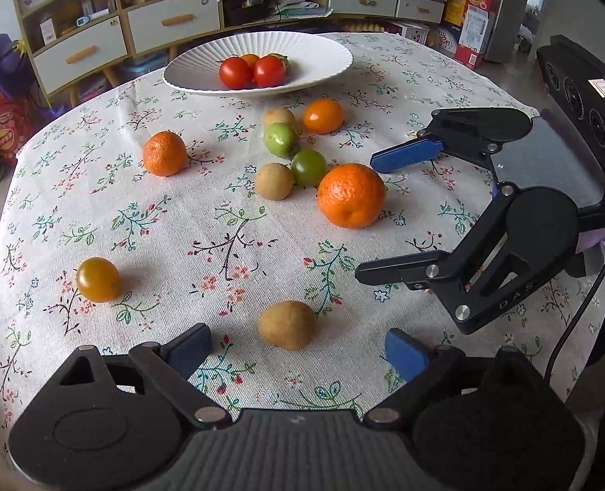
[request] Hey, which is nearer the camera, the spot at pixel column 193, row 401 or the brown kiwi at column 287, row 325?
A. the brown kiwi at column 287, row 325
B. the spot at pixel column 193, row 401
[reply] B.
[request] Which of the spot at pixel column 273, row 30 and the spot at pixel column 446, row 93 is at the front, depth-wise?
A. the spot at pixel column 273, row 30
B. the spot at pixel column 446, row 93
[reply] B.
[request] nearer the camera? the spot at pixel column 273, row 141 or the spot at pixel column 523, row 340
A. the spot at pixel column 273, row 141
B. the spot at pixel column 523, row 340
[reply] B.
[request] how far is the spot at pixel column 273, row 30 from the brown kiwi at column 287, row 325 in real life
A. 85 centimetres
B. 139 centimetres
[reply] B.
